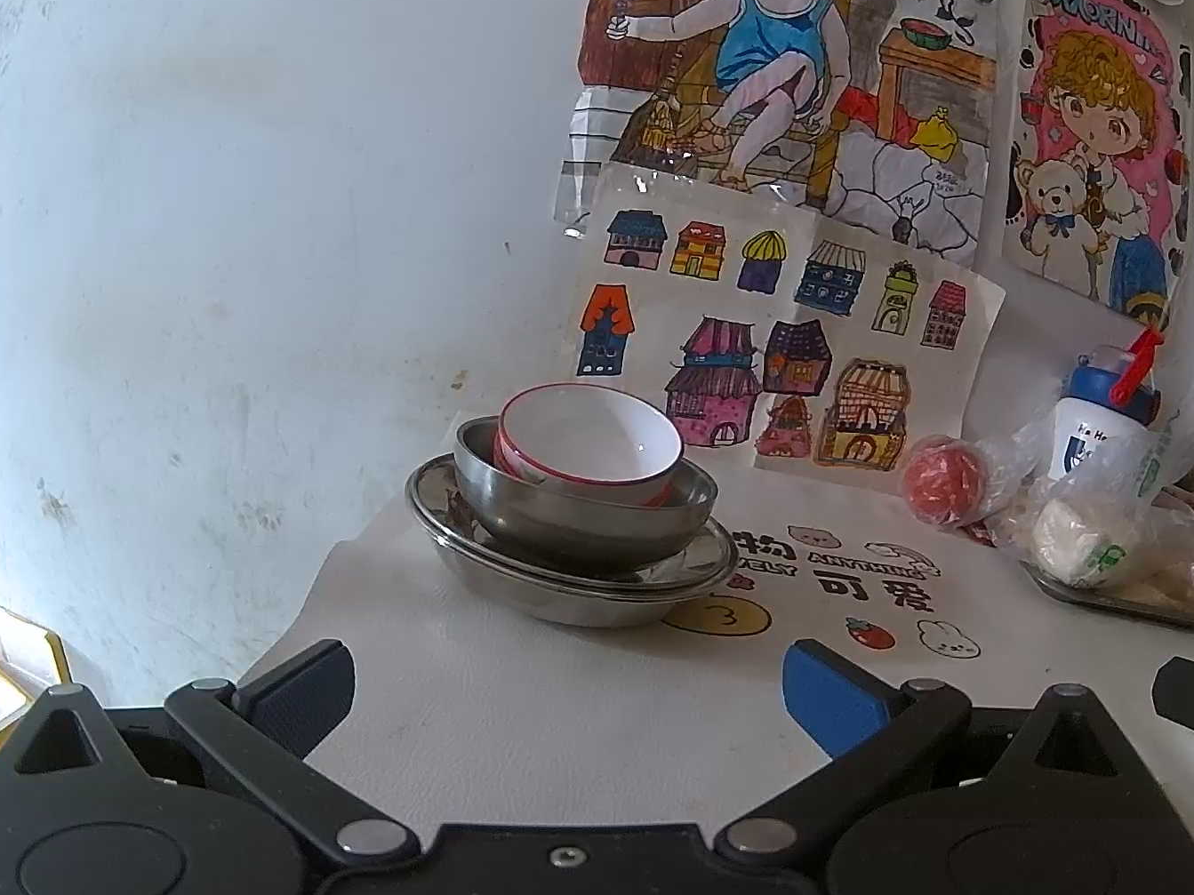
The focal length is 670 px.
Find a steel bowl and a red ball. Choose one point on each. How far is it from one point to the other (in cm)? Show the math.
Steel bowl: at (597, 537), depth ≈ 27.5 cm
Red ball: at (943, 480), depth ≈ 47.6 cm
Difference across the image ≈ 29.3 cm
Depth difference = 47.6 − 27.5 = 20.1 cm
Straight-line distance = √(difference across the image² + depth difference²) = √(29.3² + 20.1²) = 35.5 cm
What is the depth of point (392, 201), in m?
0.522
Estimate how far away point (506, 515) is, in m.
0.277
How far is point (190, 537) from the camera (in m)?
0.652
